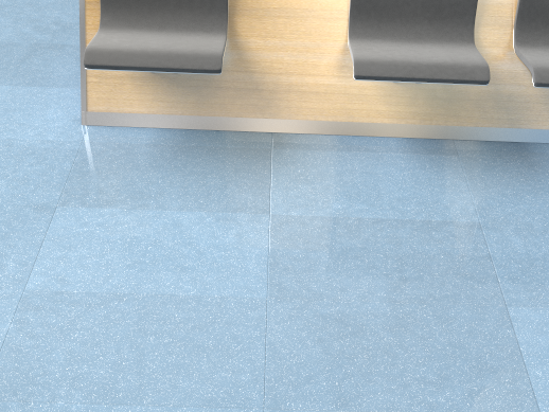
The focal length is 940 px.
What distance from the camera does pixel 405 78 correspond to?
3401mm

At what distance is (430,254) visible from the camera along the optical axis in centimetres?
310

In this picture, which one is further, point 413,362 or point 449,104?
point 449,104

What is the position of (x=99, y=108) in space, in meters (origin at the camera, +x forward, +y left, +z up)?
(3.81, 0.70, 0.39)

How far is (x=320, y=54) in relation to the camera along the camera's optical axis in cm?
377

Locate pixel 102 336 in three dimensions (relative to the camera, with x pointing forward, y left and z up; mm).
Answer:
(2682, 493, -374)

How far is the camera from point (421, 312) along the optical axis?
283 cm

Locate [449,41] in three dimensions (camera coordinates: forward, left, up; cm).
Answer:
(370, -68, 64)

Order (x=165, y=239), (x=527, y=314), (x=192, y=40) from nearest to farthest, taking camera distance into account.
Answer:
(x=527, y=314) < (x=165, y=239) < (x=192, y=40)

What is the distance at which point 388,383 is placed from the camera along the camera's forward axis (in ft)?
8.35

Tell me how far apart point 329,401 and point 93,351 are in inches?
26.7

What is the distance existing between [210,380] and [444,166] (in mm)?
1515

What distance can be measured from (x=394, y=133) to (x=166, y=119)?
92cm

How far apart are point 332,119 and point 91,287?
1.37 metres

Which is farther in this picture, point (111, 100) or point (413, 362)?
point (111, 100)

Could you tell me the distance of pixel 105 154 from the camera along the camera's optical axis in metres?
3.62

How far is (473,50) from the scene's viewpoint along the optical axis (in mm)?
3624

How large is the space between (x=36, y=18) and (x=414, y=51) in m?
2.16

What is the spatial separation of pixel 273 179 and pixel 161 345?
1.03 meters

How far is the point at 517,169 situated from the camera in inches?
143

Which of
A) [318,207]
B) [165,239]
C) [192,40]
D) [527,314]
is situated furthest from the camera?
[192,40]

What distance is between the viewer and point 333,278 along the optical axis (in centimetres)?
297

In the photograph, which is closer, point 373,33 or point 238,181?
point 238,181
